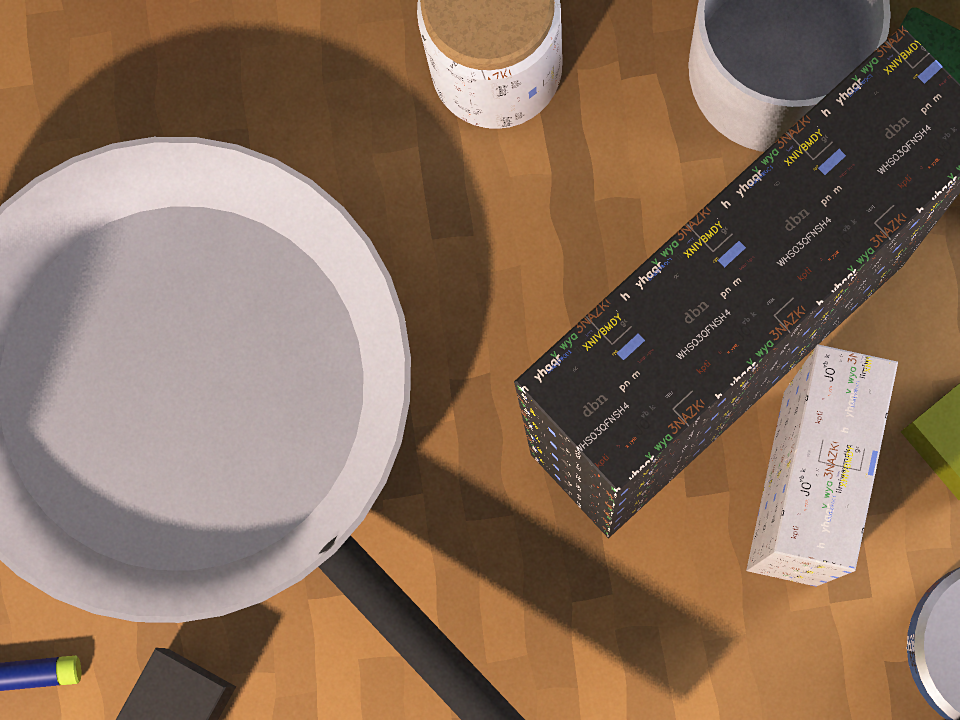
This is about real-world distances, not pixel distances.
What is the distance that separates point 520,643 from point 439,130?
0.867 feet

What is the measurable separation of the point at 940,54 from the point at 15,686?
55.5 cm

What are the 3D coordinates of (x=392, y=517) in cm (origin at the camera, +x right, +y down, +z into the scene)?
(-4.4, 7.9, 117.9)

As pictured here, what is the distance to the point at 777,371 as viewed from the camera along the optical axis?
107.8cm

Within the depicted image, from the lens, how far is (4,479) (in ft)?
3.86

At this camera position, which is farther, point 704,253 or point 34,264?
point 34,264

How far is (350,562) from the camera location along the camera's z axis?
44.51 inches

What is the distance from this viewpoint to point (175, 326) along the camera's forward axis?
3.913ft

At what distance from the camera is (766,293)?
0.89 m

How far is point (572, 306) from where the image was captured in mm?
1189

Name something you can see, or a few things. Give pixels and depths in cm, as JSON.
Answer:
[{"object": "box", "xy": [822, 467], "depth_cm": 100.3}]

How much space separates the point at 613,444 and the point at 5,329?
42.8 cm

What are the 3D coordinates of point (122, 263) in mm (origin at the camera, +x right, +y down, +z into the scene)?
(-182, -49, 1198)

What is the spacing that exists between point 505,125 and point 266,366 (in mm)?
172

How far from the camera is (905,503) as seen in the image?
1169 millimetres

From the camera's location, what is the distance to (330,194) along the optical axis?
120.3 cm
